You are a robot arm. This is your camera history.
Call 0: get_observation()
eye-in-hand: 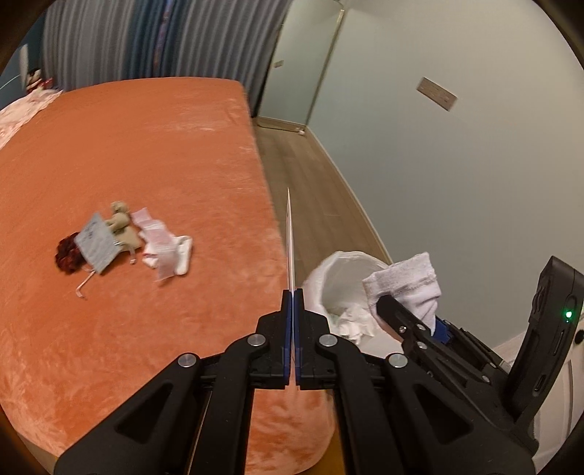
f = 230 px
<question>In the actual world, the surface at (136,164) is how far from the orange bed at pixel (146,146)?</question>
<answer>In the real scene, the surface at (136,164) and the orange bed at pixel (146,146) are separated by 93 mm, point to point.</answer>
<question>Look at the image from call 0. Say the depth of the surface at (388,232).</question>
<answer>In camera coordinates, the surface at (388,232) has a depth of 1197 mm.</answer>
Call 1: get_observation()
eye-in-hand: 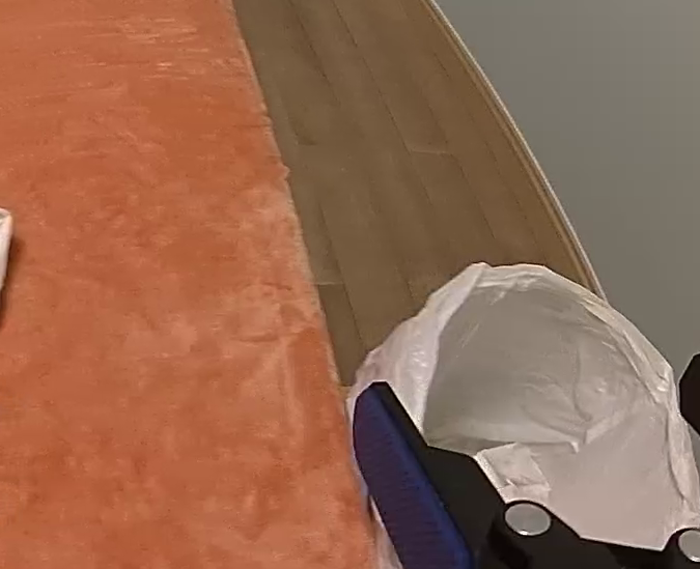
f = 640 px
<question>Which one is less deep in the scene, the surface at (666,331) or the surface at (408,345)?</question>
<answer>In this photo, of the surface at (666,331) and the surface at (408,345), the one closer to the camera is the surface at (408,345).</answer>
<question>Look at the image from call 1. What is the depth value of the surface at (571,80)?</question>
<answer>The estimated depth of the surface at (571,80) from the camera is 1198 mm.</answer>
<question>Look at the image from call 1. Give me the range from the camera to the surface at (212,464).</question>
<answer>Seen from the camera, the surface at (212,464) lies at a depth of 308 mm.</answer>
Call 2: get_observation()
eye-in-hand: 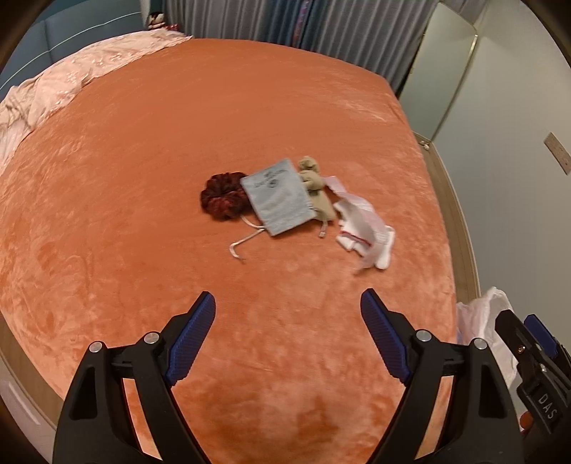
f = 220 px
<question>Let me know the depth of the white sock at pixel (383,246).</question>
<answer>The range from the camera to the white sock at pixel (383,246) is 285 mm.</answer>
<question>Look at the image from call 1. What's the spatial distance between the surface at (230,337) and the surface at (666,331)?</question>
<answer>The surface at (666,331) lies at a distance from the surface at (230,337) of about 940 mm.</answer>
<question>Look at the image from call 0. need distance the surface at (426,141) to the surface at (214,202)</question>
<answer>The real-world distance between the surface at (426,141) and the surface at (214,202) is approximately 1031 mm.</answer>
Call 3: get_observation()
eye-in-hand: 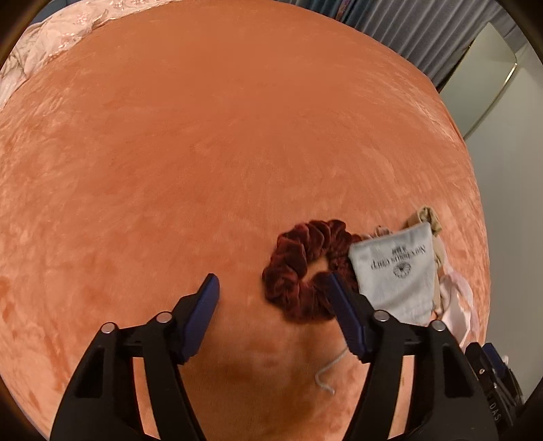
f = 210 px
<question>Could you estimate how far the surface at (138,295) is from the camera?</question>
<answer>The depth of the surface at (138,295) is 121 mm.</answer>
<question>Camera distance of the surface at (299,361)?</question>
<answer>Relative to the camera, the surface at (299,361) sits at a depth of 130 mm.</answer>
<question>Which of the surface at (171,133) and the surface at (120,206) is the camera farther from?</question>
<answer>When the surface at (171,133) and the surface at (120,206) are compared by camera distance, the farther is the surface at (171,133).</answer>
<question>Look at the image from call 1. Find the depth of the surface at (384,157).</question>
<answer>Relative to the camera, the surface at (384,157) sits at a depth of 1254 mm.</answer>
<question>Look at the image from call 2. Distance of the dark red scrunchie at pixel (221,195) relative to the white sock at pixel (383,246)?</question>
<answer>The actual distance between the white sock at pixel (383,246) and the dark red scrunchie at pixel (221,195) is close to 239 mm.</answer>
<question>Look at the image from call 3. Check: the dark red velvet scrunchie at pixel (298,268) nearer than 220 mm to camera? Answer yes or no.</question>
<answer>yes</answer>
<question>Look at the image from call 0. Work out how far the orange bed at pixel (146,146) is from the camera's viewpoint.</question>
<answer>The orange bed at pixel (146,146) sits 526 mm from the camera.</answer>
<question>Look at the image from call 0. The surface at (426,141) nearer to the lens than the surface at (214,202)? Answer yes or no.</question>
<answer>no</answer>
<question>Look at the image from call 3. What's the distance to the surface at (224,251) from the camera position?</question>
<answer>The surface at (224,251) is at a depth of 151 mm.</answer>
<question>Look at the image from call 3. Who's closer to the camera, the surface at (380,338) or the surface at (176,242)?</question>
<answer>Of the two, the surface at (380,338) and the surface at (176,242), the one nearest the camera is the surface at (380,338).</answer>
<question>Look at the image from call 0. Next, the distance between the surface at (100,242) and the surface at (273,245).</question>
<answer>The surface at (100,242) and the surface at (273,245) sit about 344 mm from each other.</answer>
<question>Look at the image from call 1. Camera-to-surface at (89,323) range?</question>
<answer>The camera's distance to the surface at (89,323) comes out to 322 mm.</answer>
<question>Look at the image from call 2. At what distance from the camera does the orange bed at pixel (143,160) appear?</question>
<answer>The range from the camera to the orange bed at pixel (143,160) is 335 mm.</answer>
